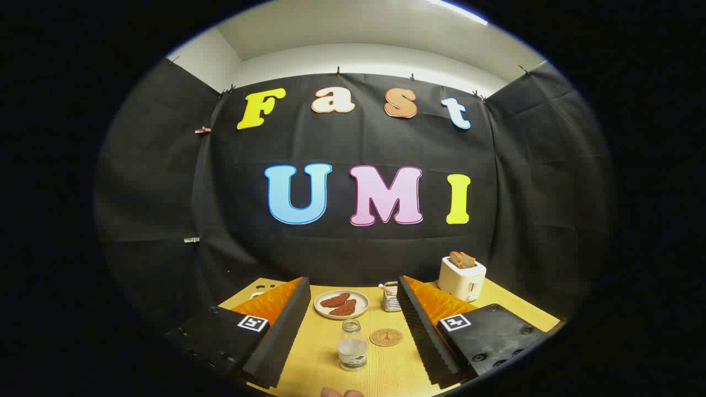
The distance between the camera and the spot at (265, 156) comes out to 755 millimetres.
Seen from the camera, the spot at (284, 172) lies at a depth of 751 millimetres.
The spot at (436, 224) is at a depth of 816 millimetres.
